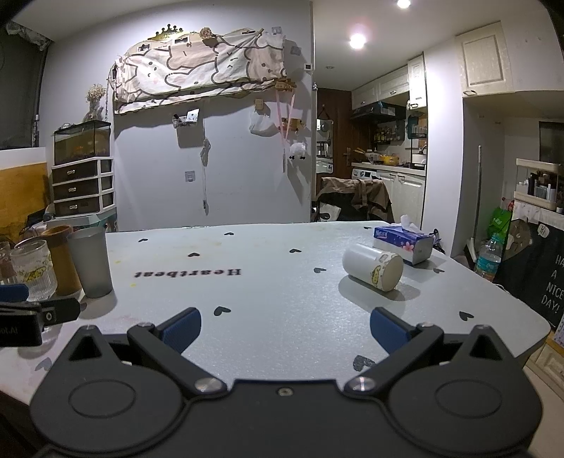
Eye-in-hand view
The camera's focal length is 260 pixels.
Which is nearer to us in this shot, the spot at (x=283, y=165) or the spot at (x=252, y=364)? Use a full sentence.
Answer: Of the two, the spot at (x=283, y=165) and the spot at (x=252, y=364), the one nearest the camera is the spot at (x=252, y=364).
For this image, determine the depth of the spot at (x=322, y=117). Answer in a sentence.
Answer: The distance between the camera and the spot at (x=322, y=117) comes out to 3.24 m.
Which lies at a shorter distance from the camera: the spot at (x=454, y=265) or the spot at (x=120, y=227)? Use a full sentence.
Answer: Depth-wise, of the spot at (x=454, y=265) and the spot at (x=120, y=227), the nearer is the spot at (x=454, y=265).
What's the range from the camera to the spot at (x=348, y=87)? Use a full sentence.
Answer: The z-distance from the camera to the spot at (x=348, y=87) is 2.93 m.
